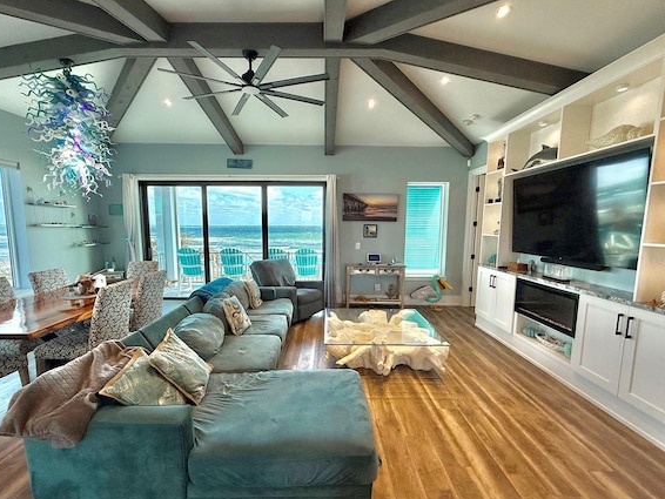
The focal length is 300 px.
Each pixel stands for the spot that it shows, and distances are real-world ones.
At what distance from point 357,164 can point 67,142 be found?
12.6 ft

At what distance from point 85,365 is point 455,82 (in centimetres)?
429

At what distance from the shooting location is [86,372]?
1385 millimetres

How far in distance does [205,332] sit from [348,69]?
3.28 metres

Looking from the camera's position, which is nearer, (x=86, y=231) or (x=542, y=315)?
(x=542, y=315)

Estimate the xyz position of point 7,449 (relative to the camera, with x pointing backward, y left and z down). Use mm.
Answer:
(-1777, 2064, 1270)

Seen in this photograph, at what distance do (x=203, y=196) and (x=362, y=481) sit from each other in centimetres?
514

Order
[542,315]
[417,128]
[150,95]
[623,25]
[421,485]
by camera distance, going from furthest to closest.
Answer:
[417,128]
[150,95]
[542,315]
[623,25]
[421,485]

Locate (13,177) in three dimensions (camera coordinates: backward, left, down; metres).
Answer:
(-3.76, 4.11, -0.91)

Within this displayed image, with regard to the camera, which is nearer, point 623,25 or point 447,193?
point 623,25

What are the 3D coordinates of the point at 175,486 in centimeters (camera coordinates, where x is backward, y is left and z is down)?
(-124, 69, 104)

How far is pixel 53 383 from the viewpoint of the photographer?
1.26 metres

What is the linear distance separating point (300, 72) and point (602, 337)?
156 inches

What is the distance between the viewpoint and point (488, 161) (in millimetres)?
4186

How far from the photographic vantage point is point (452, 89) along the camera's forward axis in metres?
3.75

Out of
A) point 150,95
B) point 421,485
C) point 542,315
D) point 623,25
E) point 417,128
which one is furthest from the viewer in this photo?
point 417,128

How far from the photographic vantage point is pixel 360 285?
541cm

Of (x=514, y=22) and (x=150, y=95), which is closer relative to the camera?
(x=514, y=22)

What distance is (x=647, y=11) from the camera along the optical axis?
2.24 meters

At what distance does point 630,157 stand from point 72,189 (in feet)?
22.2

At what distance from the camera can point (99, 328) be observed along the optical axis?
224 centimetres

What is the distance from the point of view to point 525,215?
350cm

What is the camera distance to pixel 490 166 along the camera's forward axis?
418 cm
